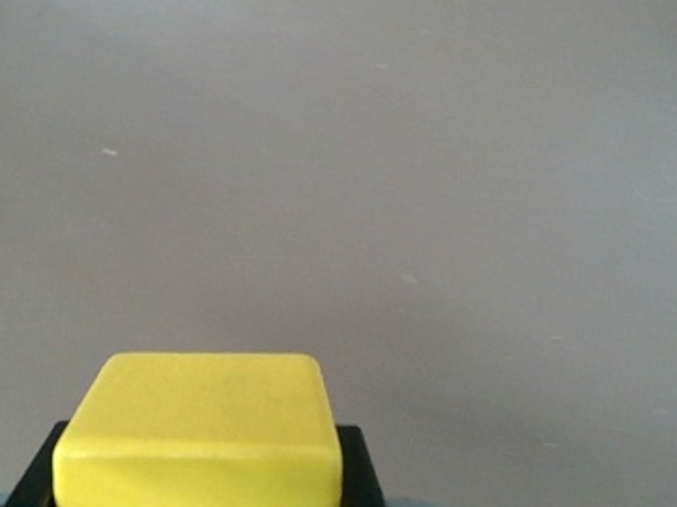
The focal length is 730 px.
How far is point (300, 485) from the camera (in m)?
0.125
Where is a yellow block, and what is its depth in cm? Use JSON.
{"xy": [201, 468], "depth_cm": 12.5}
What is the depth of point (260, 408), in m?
0.143
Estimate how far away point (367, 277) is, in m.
0.496
